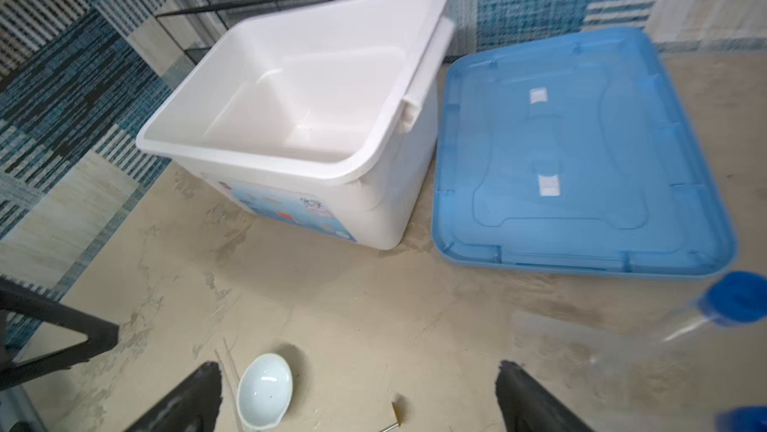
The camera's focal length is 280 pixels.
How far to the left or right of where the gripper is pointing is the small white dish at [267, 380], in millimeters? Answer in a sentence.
The TCP must translate sideways to align with the small white dish at [267, 380], by 99mm to the left.
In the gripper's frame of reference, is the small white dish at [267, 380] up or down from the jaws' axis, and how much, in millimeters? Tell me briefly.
Move 200mm down.
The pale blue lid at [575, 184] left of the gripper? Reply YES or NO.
NO
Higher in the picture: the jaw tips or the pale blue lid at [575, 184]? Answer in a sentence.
The pale blue lid at [575, 184] is higher in the picture.
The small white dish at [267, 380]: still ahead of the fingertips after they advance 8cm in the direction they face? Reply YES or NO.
YES
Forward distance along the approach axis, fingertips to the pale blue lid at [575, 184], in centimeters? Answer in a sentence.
The remaining forward travel before the fingers are even with the pale blue lid at [575, 184] is 22.6cm.
